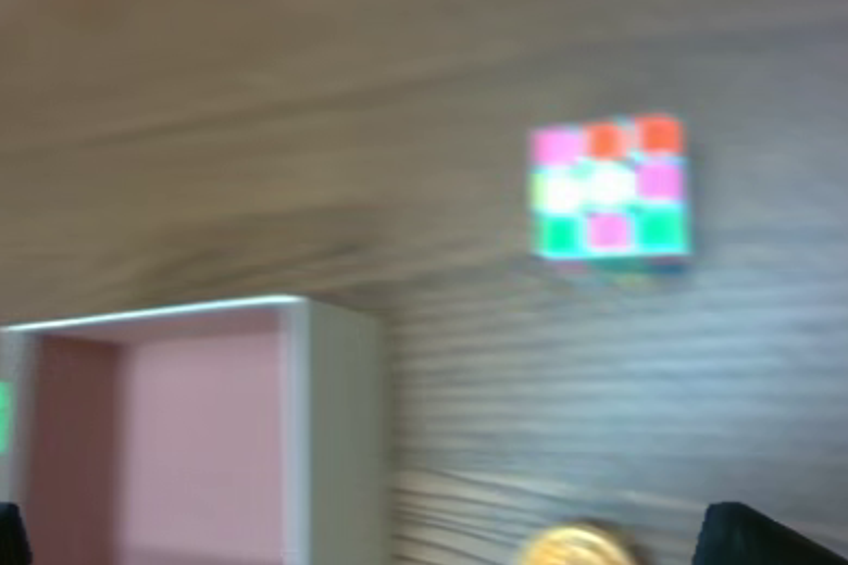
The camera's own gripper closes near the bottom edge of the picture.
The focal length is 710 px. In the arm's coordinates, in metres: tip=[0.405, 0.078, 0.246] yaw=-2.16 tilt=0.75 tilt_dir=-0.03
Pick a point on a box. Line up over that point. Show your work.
Box: at (190, 468)
Spot straight below the gripper: (602, 459)
Error right in the image ≈ -0.237 m
Error up in the image ≈ -0.012 m
Image right, in the arm's axes = (cos(yaw), sin(yaw)) = (cos(-2.16), sin(-2.16)) = (-0.556, -0.831)
Image up, in the arm's axes = (-sin(yaw), cos(yaw)) = (0.831, -0.556)
Move = error right × image right + error up × image up = -0.237 × (-0.556, -0.831) + (-0.012) × (0.831, -0.556) = (0.122, 0.204) m
Goal = tip + move = (0.405, 0.078) + (0.122, 0.204) = (0.527, 0.282) m
Distance to move = √(0.122² + 0.204²) = 0.238 m
Lined up to begin with (within 0.02 m)? 0.238 ≥ 0.02, so no
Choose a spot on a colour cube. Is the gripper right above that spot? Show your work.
Colour cube: at (609, 203)
Spot straight below the gripper: (602, 459)
Error right in the image ≈ 0.015 m
Error up in the image ≈ 0.103 m
Image right, in the arm's axes = (cos(yaw), sin(yaw)) = (cos(-2.16), sin(-2.16)) = (-0.556, -0.831)
Image up, in the arm's axes = (-sin(yaw), cos(yaw)) = (0.831, -0.556)
Move = error right × image right + error up × image up = 0.015 × (-0.556, -0.831) + 0.103 × (0.831, -0.556) = (0.077, -0.070) m
Goal = tip + move = (0.405, 0.078) + (0.077, -0.070) = (0.482, 0.008) m
Distance to move = √(0.077² + (-0.070)²) = 0.104 m
Lined up (within 0.02 m)? 0.104 ≥ 0.02, so no
